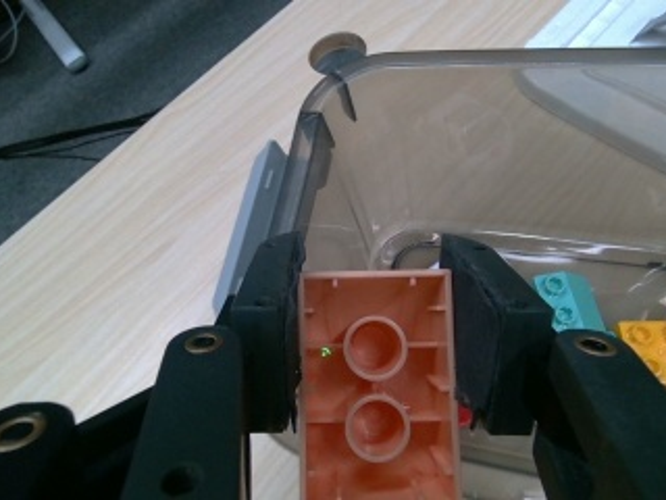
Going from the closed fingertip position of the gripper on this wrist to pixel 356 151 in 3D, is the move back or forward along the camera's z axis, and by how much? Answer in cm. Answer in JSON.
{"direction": "forward", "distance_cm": 11.1}

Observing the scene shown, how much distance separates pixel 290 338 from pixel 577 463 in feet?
0.162

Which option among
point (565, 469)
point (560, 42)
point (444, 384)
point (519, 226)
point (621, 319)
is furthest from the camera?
point (560, 42)

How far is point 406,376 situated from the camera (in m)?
0.093

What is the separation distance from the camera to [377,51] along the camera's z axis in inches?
14.76

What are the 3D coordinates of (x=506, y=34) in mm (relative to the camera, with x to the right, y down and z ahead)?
(138, -171, 356)

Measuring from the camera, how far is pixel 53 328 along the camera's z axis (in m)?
0.321

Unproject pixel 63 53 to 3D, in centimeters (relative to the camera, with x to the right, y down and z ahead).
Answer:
(-86.2, -63.0, 143.4)

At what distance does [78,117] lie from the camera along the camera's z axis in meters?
1.345

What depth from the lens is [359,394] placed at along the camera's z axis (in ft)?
0.301

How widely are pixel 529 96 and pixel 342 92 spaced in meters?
0.084

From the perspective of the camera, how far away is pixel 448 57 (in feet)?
0.627

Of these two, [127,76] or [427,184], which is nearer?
[427,184]

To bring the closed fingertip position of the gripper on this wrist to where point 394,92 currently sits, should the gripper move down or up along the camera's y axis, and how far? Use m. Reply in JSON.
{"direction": "up", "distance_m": 0.079}

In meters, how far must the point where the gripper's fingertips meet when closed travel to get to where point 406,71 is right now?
0.119

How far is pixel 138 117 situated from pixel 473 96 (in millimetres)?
1297

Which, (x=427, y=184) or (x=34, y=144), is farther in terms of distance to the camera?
(x=34, y=144)

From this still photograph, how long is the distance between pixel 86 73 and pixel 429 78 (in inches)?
61.34

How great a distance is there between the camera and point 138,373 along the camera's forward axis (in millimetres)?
294

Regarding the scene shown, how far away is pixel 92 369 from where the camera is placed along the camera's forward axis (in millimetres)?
302

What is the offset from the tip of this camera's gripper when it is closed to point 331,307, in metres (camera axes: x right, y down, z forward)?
(-0.010, 0.004, -0.019)

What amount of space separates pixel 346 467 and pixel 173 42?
1572mm

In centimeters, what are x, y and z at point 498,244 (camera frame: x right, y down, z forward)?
(10.4, -0.3, 28.3)

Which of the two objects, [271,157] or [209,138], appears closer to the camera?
[271,157]

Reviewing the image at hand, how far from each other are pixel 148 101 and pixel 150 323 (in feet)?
3.918

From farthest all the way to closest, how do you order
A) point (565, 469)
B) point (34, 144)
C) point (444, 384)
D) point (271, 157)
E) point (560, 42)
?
point (34, 144) > point (560, 42) > point (271, 157) > point (444, 384) > point (565, 469)

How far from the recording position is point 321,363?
9.3 cm
